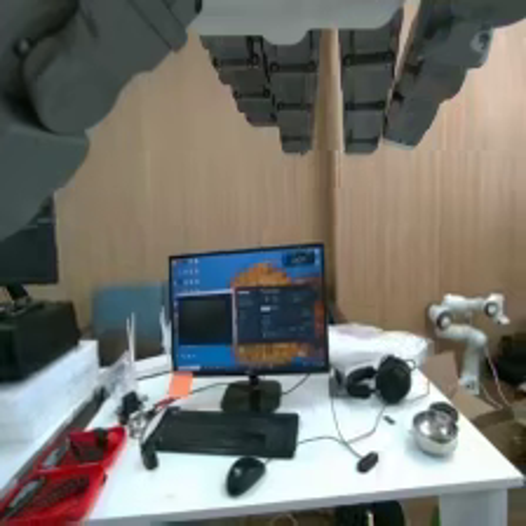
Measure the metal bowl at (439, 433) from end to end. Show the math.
True size ≈ 10.1 cm
Edge pixels: (414, 433), (456, 433)
Apparent size = 456 − 414 = 42 px
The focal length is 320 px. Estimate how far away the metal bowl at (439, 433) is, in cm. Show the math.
Depth = focal length × true size / apparent size = 320 × 10.1 / 42 = 77.0 cm
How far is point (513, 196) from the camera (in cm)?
267.1
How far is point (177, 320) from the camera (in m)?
1.134
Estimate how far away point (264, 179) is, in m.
2.725
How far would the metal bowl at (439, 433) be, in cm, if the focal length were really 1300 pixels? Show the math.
Depth = focal length × true size / apparent size = 1300 × 10.1 / 42 = 312.6 cm
